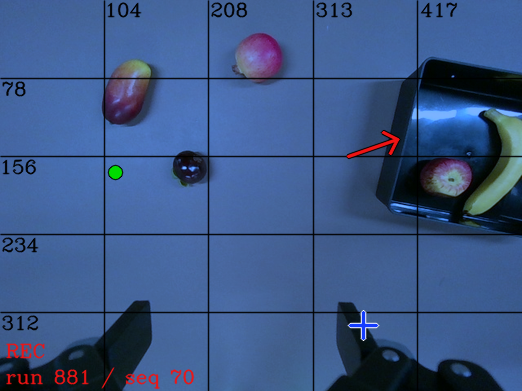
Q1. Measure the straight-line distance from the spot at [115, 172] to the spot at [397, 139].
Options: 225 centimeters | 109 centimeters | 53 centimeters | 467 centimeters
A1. 53 centimeters

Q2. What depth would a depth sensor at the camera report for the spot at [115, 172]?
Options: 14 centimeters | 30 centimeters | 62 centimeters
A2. 62 centimeters

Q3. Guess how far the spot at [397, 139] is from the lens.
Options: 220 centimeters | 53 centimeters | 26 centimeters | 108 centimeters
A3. 53 centimeters

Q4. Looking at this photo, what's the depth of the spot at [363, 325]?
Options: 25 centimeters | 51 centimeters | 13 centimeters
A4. 13 centimeters

